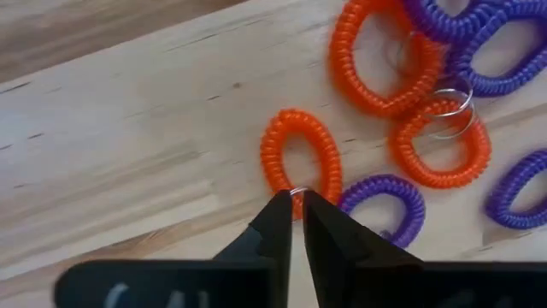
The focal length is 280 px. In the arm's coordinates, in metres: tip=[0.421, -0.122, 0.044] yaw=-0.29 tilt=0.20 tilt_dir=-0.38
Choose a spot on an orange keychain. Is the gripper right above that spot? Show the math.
Orange keychain: pixel (295, 158)
Where the gripper would land: (285, 177)
Gap right in the image: about 0.005 m
Gap up in the image: about 0.008 m
Image right, in the arm's axes = (cos(yaw), sin(yaw)) = (cos(-0.29), sin(-0.29)) = (0.958, -0.286)
Image up, in the arm's axes = (-sin(yaw), cos(yaw)) = (0.286, 0.958)
Move = gap right * image right + gap up * image up = 0.005 * (0.958, -0.286) + 0.008 * (0.286, 0.958) = (0.007, 0.006) m
New position = tip + move = (0.421, -0.122) + (0.007, 0.006) = (0.428, -0.116) m
Length of the move = sqrt(0.007^2 + 0.006^2) = 0.009 m
Lined up (within 0.02 m)? 0.009 < 0.02, so yes
